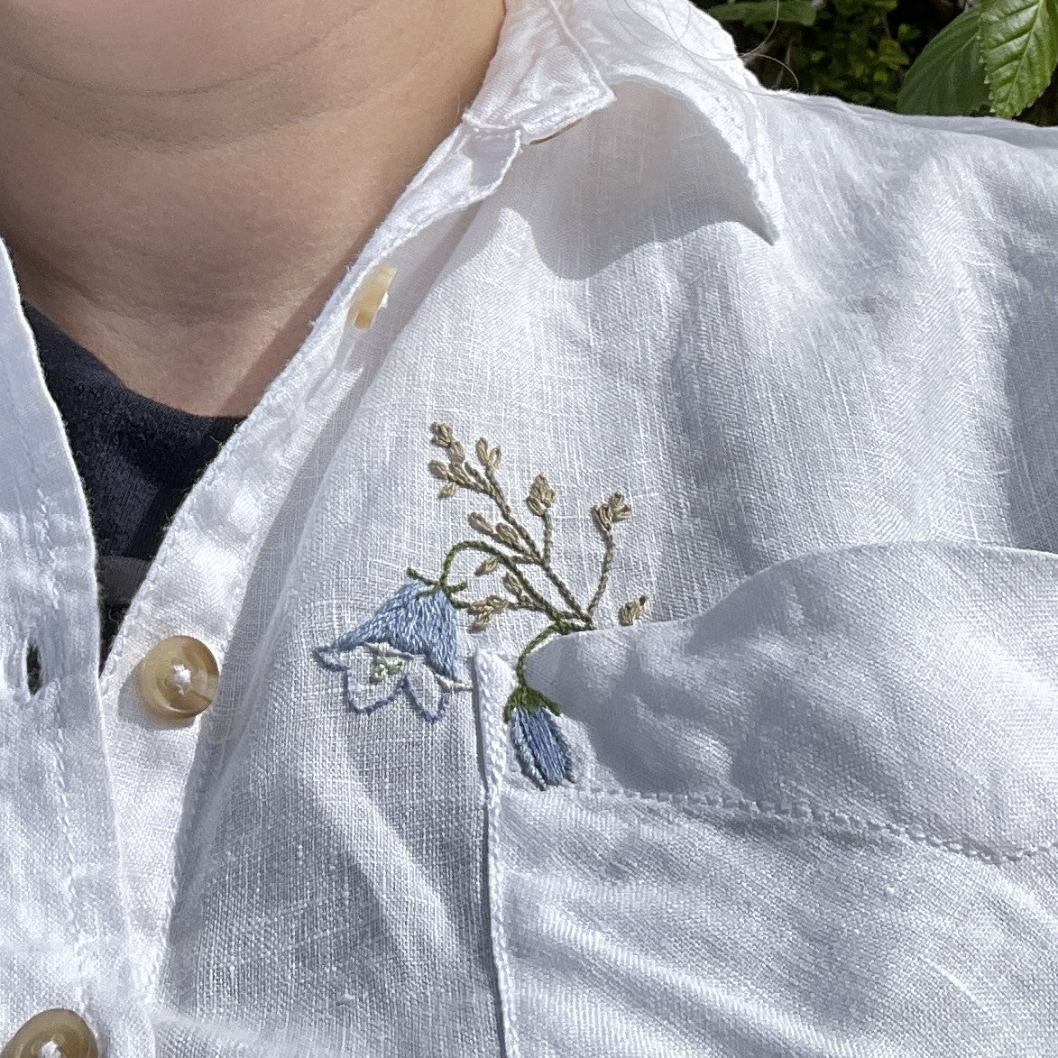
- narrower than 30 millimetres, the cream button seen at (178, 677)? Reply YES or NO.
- YES
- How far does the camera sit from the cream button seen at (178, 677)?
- 265 millimetres
